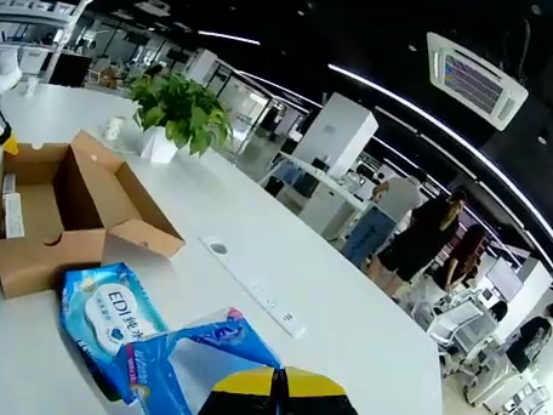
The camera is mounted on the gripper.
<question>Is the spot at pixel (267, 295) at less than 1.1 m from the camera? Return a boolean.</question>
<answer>True</answer>
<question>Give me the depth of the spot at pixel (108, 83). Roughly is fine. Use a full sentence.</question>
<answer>Measured from the camera, the spot at pixel (108, 83) is 4.1 m away.</answer>
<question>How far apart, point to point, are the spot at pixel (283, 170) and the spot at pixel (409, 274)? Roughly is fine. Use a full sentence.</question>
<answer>The real-world distance between the spot at pixel (283, 170) and the spot at pixel (409, 274) is approximately 2.6 m.</answer>
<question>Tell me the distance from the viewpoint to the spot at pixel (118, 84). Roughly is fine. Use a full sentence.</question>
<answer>From the viewpoint of this photo, the spot at pixel (118, 84) is 4.3 m away.</answer>
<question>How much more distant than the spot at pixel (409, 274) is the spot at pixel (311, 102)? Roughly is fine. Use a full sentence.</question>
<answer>The additional distance from the camera to the spot at pixel (311, 102), beyond the spot at pixel (409, 274), is 3.6 m.</answer>
